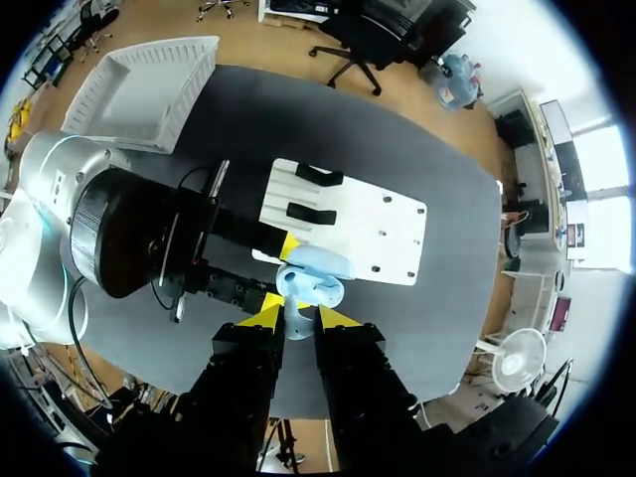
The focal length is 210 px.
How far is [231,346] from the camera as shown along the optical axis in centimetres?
6.4

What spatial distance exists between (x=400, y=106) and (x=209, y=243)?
63.50 inches

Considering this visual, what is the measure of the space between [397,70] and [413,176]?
5.564 feet

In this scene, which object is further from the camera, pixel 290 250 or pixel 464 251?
pixel 464 251

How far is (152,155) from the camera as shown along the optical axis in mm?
279

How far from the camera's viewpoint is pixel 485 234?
1.377 feet

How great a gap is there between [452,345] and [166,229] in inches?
24.34

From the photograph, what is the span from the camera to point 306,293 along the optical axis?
142 millimetres

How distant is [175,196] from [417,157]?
43.0 centimetres

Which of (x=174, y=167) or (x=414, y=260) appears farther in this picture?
(x=414, y=260)

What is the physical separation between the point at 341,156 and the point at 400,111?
135.3 centimetres

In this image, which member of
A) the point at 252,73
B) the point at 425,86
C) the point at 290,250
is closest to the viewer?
the point at 290,250

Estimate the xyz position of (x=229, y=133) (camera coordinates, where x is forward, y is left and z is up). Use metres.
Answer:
(0.307, 0.128, 0.163)

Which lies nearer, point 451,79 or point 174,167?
point 174,167

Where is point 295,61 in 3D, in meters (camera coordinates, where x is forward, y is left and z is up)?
(1.128, 0.075, 1.206)

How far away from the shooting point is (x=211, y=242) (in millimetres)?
294

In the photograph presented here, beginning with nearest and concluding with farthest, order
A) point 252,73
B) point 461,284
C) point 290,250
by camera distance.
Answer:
point 290,250 → point 252,73 → point 461,284

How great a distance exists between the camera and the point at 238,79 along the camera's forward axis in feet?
1.028

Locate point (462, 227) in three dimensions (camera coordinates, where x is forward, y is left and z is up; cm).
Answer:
(39.6, -36.7, 1.0)

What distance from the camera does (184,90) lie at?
22.8 cm

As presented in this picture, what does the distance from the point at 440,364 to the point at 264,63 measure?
69.96 inches

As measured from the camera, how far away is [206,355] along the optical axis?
28.1 centimetres

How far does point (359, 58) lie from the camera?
1057 millimetres
